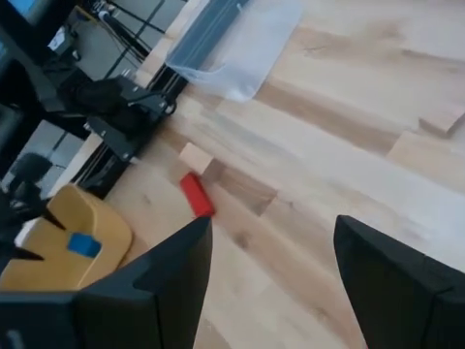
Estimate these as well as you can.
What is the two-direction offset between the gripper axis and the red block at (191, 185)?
3.5in to the left, then 4.5in down.
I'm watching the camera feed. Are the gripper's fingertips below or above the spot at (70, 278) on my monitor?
Above.
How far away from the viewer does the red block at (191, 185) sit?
~17.6in.
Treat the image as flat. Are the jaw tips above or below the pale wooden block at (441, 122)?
Below.
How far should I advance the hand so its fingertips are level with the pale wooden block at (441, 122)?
~8.4in.
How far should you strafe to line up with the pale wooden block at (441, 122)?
7.2in to the right.
